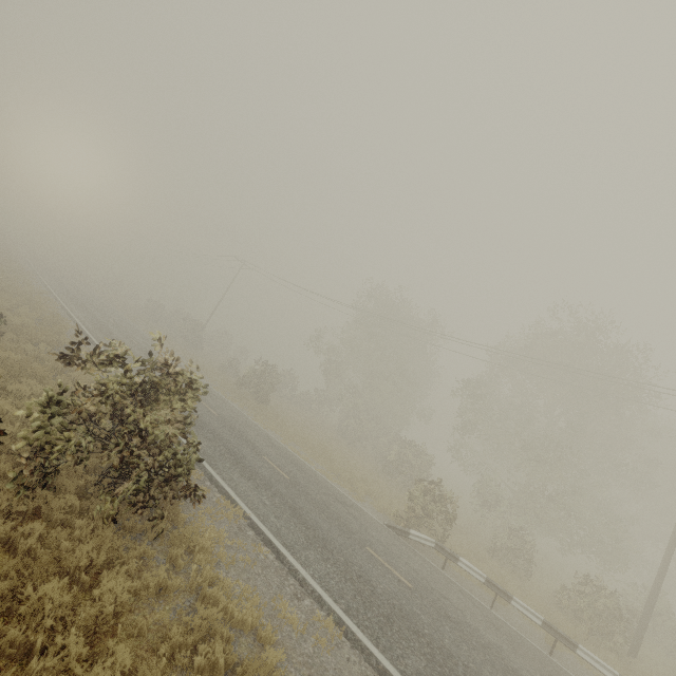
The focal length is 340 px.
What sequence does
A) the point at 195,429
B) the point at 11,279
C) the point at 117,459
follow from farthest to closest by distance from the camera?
1. the point at 11,279
2. the point at 195,429
3. the point at 117,459

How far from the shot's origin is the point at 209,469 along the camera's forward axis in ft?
37.0

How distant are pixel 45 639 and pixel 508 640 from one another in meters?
11.9

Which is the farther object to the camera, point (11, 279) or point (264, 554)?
point (11, 279)

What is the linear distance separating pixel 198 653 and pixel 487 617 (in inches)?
394

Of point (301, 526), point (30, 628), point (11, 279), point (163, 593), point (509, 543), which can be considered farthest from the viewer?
point (11, 279)

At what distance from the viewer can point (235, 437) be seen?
1542cm

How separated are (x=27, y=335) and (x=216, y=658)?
15715 mm

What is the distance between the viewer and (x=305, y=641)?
258 inches

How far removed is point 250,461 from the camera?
13617mm

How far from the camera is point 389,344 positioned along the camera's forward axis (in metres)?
33.3

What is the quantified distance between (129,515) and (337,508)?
8038 millimetres

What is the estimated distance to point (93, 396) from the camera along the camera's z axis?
6680 millimetres

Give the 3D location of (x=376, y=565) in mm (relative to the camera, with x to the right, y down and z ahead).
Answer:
(1188, 7013, 10414)

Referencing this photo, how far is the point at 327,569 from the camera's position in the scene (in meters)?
8.95

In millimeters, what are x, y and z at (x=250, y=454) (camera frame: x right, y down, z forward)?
(-3692, 4945, 14320)

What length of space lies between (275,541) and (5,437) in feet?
21.7

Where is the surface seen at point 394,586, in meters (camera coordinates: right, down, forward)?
(1.63, 7.16, 9.73)

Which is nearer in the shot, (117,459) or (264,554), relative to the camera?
(117,459)
